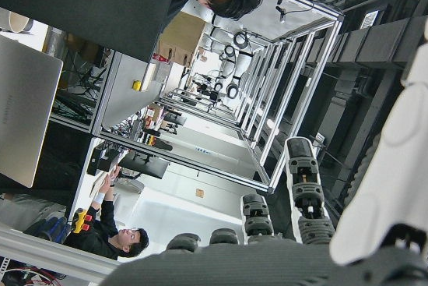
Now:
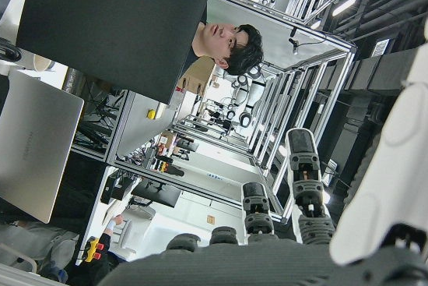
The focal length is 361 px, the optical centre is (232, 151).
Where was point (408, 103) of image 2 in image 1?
on the gripper
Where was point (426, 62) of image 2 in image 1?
on the gripper
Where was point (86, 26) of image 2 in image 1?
out of view
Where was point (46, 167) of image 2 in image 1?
[27, 131]
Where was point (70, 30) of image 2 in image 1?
out of view
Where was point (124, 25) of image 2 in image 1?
out of view
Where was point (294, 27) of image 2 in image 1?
out of view
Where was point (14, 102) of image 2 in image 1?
out of view
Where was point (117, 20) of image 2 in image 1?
out of view
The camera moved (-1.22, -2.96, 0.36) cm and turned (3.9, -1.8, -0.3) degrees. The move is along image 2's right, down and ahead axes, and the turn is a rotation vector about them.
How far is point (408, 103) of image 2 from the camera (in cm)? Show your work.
In image 1: it moves with the camera, so can't triangulate
Depth by eye: about 8.3 cm
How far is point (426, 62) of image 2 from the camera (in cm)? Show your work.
In image 1: it moves with the camera, so can't triangulate
Depth by eye: about 8.3 cm
